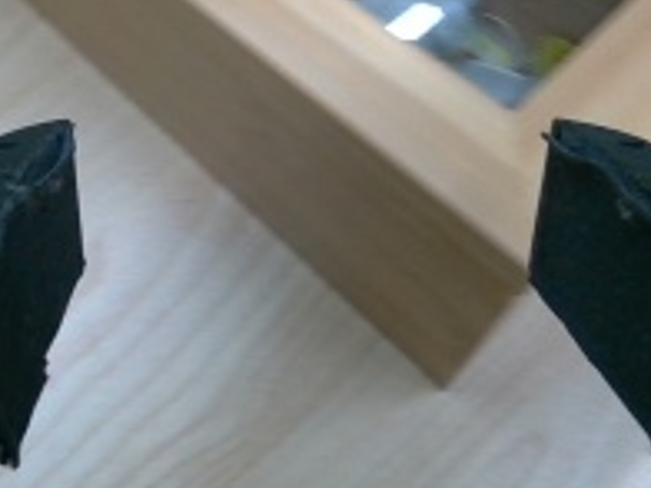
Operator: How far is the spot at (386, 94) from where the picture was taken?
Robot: About 14.6 centimetres.
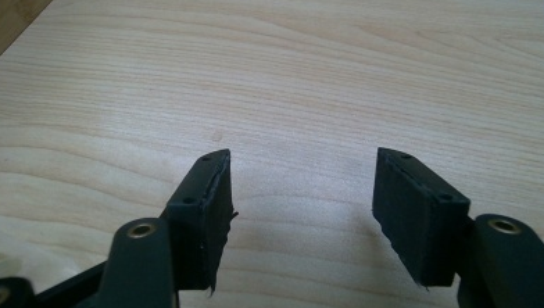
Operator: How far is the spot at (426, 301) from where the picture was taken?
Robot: About 10.0 centimetres.
